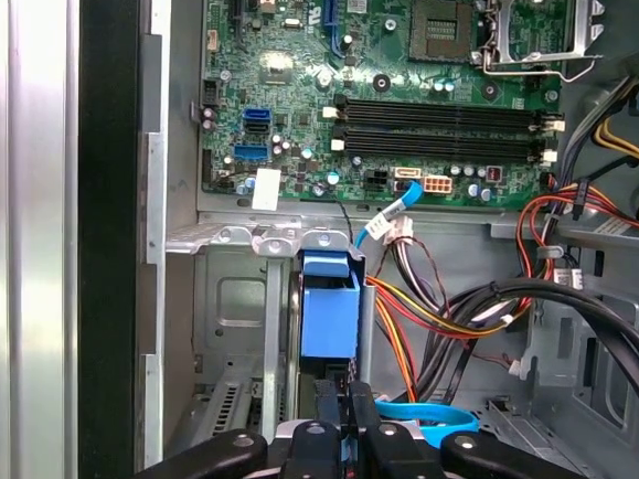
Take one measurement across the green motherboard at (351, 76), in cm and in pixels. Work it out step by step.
True size: about 24.1 cm
Edge pixels: (206, 69), (560, 86)
Size in the image = sqrt((560 - 206)^2 + (86 - 69)^2) = 354 px
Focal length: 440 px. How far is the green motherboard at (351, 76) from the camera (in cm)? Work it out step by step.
Distance = focal length * true size / size in the image = 440 * 24.1 / 354 = 30.0 cm
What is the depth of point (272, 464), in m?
0.102
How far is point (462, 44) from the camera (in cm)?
29.2
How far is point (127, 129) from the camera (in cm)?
13.9
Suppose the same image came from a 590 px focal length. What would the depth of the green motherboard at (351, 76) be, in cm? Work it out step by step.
Distance = focal length * true size / size in the image = 590 * 24.1 / 354 = 40.2 cm
